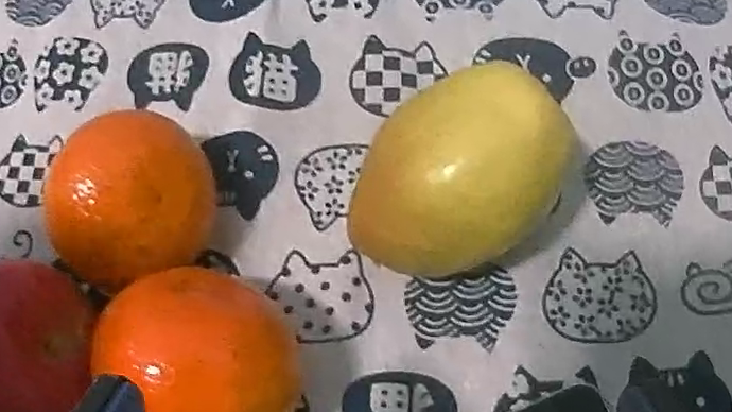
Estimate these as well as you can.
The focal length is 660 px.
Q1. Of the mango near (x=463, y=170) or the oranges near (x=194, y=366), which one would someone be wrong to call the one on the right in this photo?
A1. the oranges

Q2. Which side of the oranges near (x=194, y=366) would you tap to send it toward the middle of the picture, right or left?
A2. left

